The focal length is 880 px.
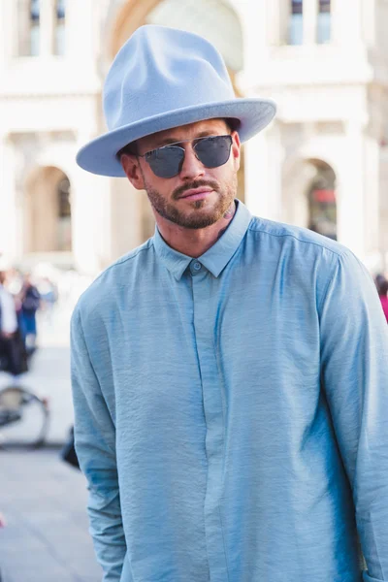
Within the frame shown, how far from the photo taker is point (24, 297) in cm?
1631

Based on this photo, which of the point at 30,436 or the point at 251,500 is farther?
the point at 30,436

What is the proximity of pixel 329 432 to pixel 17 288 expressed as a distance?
54.2ft

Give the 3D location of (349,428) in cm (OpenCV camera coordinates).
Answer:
(26, 23, 149)

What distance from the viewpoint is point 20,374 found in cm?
753

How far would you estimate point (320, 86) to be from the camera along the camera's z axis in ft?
93.7

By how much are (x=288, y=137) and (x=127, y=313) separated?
27566mm

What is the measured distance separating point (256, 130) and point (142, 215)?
32161 mm

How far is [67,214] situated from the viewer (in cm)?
3447

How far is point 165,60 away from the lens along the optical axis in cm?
159

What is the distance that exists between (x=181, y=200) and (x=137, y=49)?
0.97 feet

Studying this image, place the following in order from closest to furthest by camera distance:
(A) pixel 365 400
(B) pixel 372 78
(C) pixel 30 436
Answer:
(A) pixel 365 400
(C) pixel 30 436
(B) pixel 372 78

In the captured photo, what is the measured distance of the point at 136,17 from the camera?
31.3 meters

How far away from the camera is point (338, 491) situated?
153 cm

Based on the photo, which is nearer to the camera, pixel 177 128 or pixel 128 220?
pixel 177 128

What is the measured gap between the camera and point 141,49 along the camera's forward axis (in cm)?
161

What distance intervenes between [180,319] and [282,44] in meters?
29.0

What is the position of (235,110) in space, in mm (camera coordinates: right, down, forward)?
(75, -331, 1609)

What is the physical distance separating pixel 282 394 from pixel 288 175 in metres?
27.4

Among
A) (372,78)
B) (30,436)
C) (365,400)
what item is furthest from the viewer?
(372,78)

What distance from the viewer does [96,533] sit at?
177 centimetres

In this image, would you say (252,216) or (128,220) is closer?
(252,216)

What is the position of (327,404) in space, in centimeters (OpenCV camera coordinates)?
(24, 20, 155)
